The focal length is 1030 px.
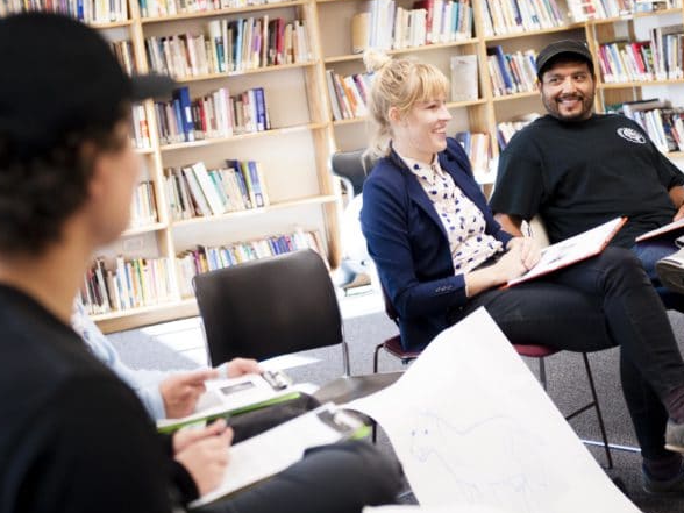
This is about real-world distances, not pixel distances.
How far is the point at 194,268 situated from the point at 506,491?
4527 mm

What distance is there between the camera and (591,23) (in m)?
6.75

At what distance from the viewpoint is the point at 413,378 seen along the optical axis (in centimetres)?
221

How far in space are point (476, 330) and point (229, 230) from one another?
4530mm

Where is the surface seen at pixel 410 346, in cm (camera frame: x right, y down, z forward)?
(19, 25, 290)

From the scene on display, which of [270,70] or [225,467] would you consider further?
[270,70]

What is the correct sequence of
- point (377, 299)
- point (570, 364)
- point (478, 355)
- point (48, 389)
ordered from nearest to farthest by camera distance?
point (48, 389), point (478, 355), point (570, 364), point (377, 299)

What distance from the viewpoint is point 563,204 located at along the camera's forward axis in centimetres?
336

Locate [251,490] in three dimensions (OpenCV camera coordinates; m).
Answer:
(-0.12, 0.31, 1.37)

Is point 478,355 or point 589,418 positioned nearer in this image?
point 478,355

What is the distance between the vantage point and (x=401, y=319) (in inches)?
113

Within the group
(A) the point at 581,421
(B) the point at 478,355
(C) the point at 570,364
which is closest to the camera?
(B) the point at 478,355

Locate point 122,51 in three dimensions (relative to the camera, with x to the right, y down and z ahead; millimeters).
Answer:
(-1343, -1254, 6315)

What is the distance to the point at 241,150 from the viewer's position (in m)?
6.69

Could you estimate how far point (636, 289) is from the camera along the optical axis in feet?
8.61

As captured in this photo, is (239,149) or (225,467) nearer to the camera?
(225,467)

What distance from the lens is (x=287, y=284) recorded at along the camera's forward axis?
2.87 m

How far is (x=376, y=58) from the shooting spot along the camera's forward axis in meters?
3.22

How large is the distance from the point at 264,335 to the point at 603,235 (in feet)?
3.13

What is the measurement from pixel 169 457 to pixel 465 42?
5.65 meters

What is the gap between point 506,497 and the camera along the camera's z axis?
2.15 metres

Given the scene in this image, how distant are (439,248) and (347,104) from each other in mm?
3769

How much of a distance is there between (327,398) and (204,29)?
4330mm
